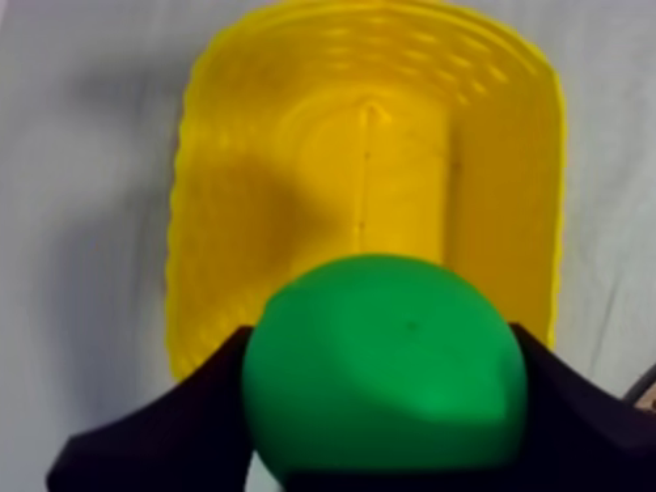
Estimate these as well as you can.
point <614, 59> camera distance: 33.9 cm
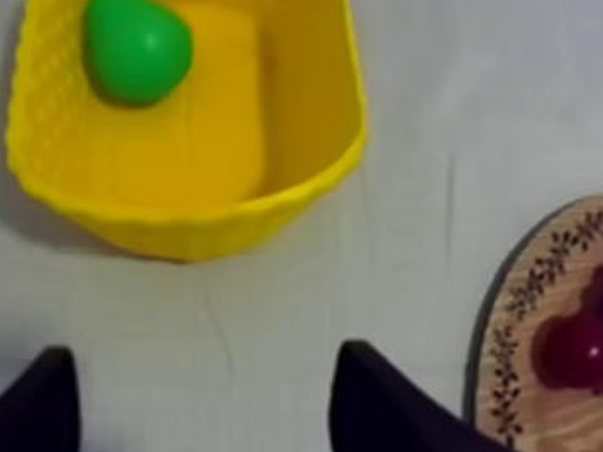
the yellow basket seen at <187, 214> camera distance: 31.0 cm
